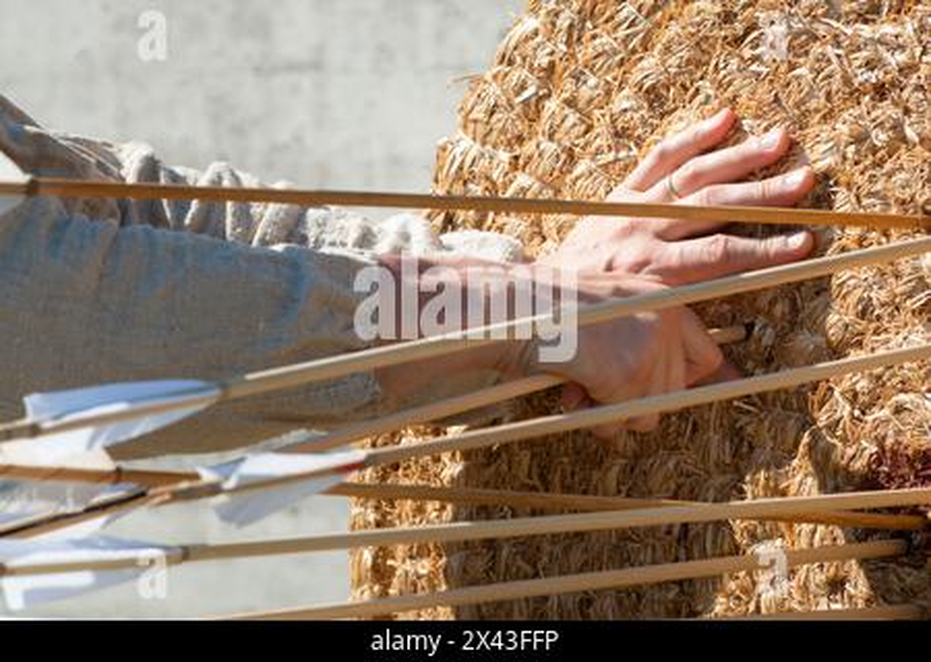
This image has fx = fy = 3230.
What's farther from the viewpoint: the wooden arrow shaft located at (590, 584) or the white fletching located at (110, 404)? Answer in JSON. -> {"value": "wooden arrow shaft"}
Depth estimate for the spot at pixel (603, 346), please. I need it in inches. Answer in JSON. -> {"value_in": 84.1}
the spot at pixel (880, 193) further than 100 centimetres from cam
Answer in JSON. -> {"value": true}
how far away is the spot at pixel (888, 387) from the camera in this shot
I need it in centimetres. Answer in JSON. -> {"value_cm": 207.6}
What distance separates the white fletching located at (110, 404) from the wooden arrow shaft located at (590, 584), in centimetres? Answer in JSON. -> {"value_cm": 42.3}
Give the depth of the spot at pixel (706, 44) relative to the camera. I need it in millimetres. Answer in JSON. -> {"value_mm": 2226}
